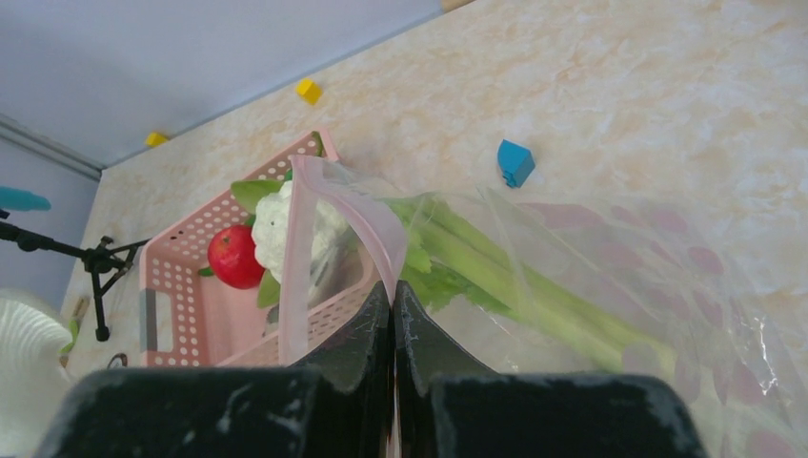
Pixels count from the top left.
> Would you mind estimating how wide the blue block located at (515, 157) is, in cm?
3.2 centimeters.
> hey which is further back, the red tomato or the blue block located at (515, 157)
The red tomato.
